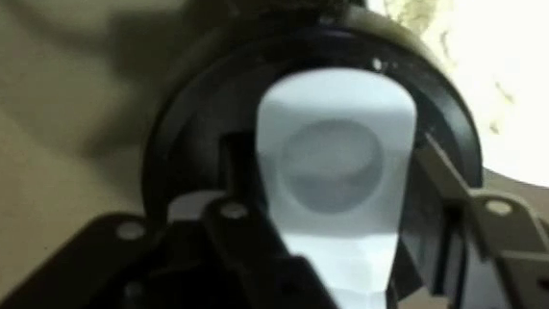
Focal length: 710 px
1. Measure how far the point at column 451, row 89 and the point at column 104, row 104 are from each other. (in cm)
Approximately 18.7 centimetres
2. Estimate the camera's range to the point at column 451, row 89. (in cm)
Approximately 17.4 centimetres
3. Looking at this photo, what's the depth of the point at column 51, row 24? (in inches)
Approximately 11.7 inches
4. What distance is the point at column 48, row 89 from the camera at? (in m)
Approximately 0.312 metres
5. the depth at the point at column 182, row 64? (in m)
Approximately 0.178 metres
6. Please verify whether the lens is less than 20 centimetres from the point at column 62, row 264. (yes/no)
Yes
